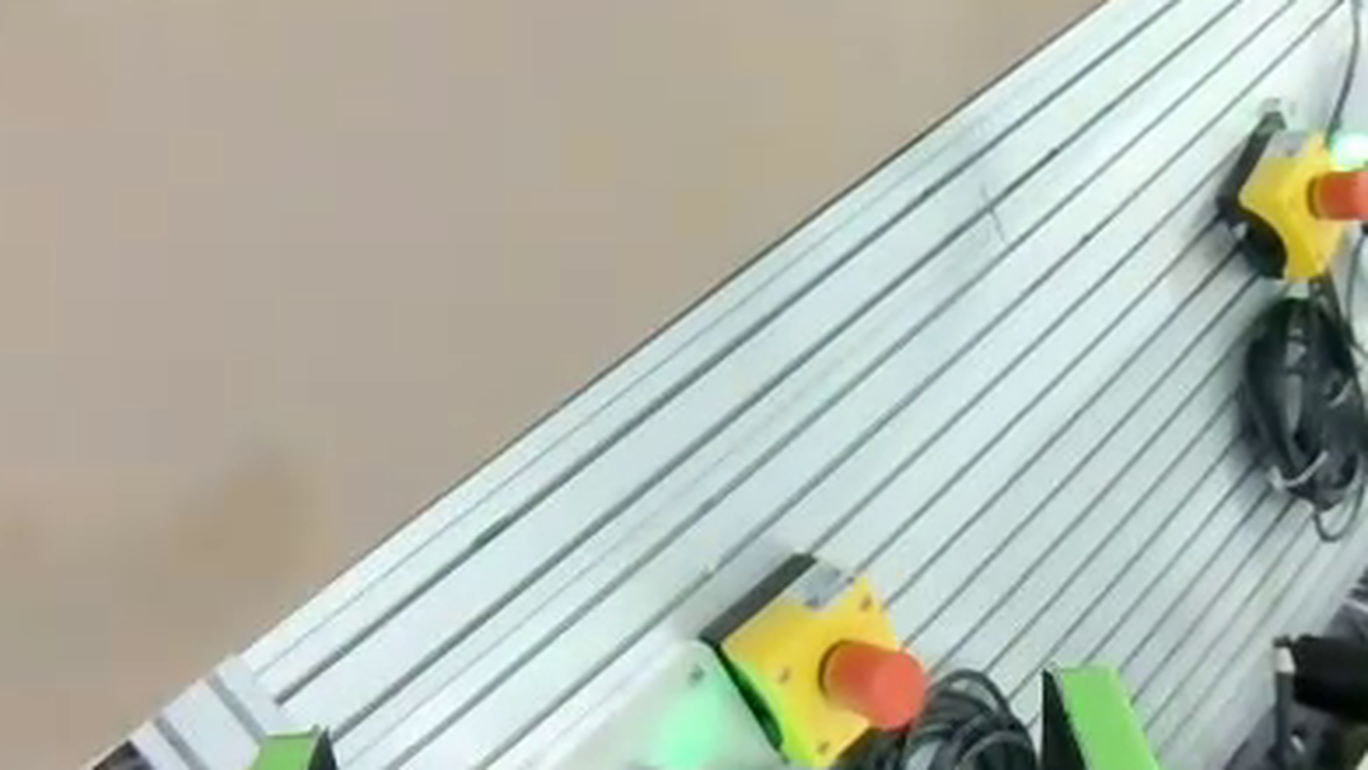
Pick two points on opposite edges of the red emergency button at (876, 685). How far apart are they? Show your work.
Physical size: about 4.8 cm
Edges: (825, 672), (923, 697)
Apparent size = sqrt((923 - 825)^2 + (697 - 672)^2) = 101 px
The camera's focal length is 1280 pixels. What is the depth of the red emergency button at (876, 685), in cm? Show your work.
Depth = focal length * physical size / apparent size = 1280 * 4.8 / 101 = 60.8 cm
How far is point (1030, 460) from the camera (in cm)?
75.7
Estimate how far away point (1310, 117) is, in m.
0.890
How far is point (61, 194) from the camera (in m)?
0.342
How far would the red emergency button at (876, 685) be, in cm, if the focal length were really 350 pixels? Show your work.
Depth = focal length * physical size / apparent size = 350 * 4.8 / 101 = 16.6 cm
